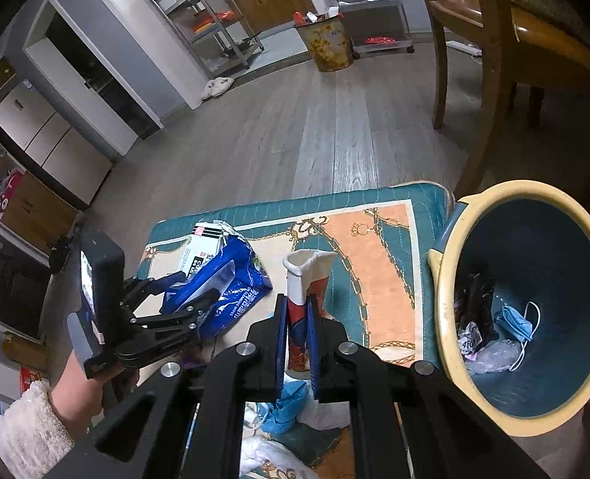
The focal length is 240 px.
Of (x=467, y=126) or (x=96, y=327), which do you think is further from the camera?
(x=467, y=126)

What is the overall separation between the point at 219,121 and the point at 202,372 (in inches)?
53.87

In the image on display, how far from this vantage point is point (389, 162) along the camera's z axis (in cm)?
59.1

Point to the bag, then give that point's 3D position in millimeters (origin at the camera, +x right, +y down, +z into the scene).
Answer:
[221, 278], at (-83, 44, 262)

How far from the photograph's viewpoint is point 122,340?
0.511ft

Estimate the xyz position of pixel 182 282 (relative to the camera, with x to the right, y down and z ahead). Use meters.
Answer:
(-0.139, 0.053, 0.275)

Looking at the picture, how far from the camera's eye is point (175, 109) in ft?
5.11

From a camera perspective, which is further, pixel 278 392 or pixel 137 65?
pixel 137 65

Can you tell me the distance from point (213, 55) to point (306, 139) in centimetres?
181.8

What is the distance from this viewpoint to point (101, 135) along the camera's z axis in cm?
170.6

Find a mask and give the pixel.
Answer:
(517, 321)

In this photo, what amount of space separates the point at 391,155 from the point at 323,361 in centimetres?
64.3

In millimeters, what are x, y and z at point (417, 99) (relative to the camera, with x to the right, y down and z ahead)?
(430, -496, 674)

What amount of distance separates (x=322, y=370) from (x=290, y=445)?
19.9 centimetres

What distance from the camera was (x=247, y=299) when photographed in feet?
0.90

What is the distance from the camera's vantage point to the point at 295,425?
7.50 inches

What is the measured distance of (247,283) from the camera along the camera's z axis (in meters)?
0.27

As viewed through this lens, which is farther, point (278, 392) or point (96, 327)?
point (96, 327)

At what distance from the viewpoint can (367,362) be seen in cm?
6.8
